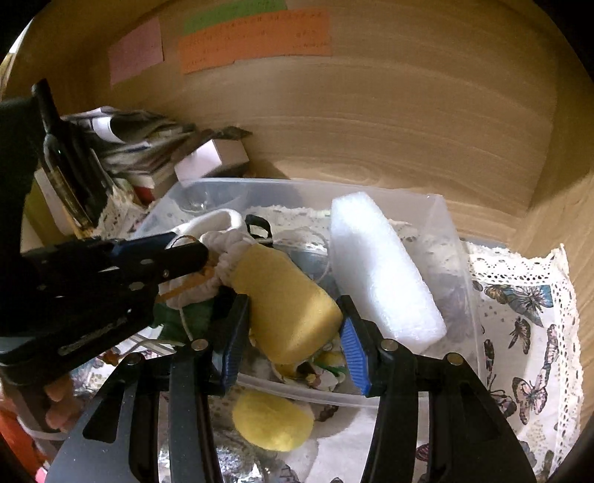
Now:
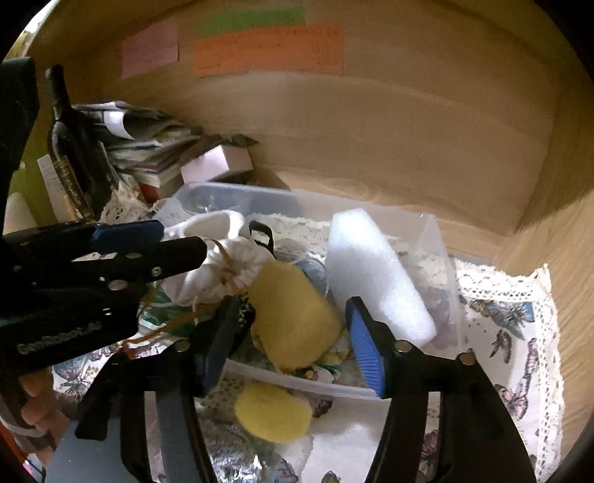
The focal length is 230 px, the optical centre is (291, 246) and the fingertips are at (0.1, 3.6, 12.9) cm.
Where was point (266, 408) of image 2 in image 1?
[264, 414]
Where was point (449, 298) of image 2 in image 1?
[463, 285]
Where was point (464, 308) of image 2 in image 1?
[480, 295]
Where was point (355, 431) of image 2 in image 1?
[364, 434]
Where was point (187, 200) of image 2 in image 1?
[181, 198]
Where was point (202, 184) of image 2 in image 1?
[196, 181]
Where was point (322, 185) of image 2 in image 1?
[321, 172]
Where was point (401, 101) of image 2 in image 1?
[395, 78]
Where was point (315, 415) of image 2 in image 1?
[319, 419]
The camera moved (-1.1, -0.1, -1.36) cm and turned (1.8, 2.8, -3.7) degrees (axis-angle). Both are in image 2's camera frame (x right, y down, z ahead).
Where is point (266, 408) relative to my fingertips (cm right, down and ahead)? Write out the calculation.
Same point in image 1: (264, 414)
Lens distortion: too large to triangulate
Depth ≈ 10.6 cm
Right of the camera ≈ -1.4 cm
Down from the camera ≈ 9.2 cm
From the fingertips = (right, down, depth) - fingertips = (-1.4, 9.2, 10.6) - (0.1, 3.6, 12.9) = (-1.5, 5.6, -2.3) cm
Between the fingers? no
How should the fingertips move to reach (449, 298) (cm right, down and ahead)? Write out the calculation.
Same point in image 1: (463, 285)
Lens distortion: too large to triangulate
Depth ≈ 13.0 cm
Right of the camera ≈ 11.1 cm
Down from the camera ≈ 3.6 cm
From the fingertips = (right, down, depth) - fingertips = (11.1, 3.6, 13.0) - (0.1, 3.6, 12.9) = (11.0, 0.0, 0.1) cm
Between the fingers? no
